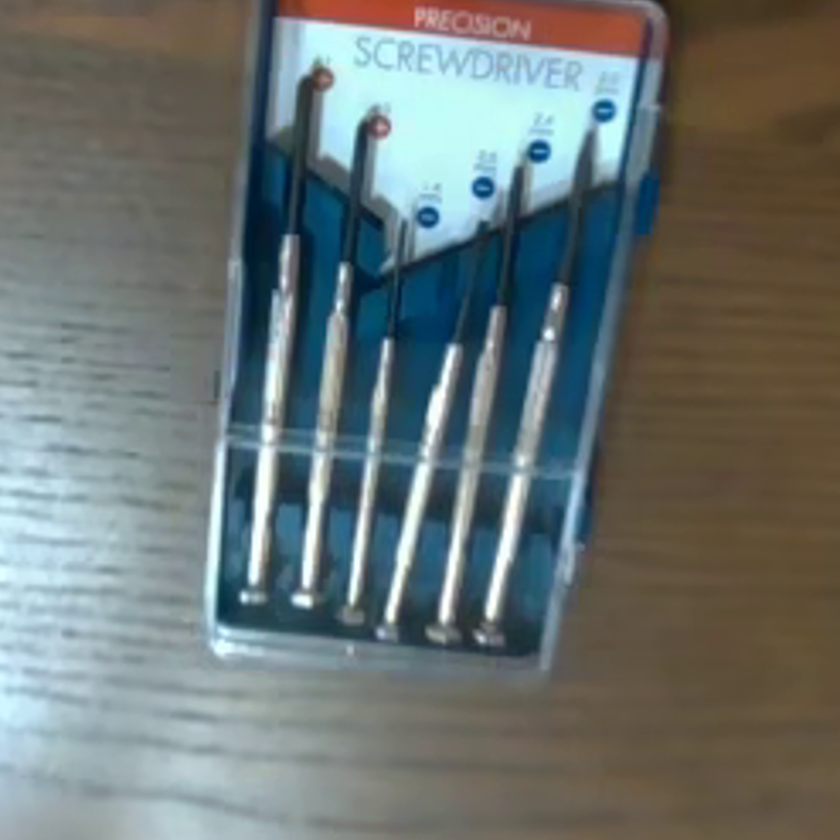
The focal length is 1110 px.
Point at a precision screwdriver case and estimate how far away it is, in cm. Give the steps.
Location: (450, 93)
Edge pixels: (228, 303), (614, 340)
Size in pixels = sqrt((614 - 228)**2 + (340 - 303)**2) = 388 px
Actual size ~ 7.3 cm
Depth = focal length * actual size / size in pixels = 1110 * 7.3 / 388 = 20.9 cm
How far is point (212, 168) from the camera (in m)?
0.207
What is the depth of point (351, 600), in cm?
22.7
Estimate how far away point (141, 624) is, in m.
0.239
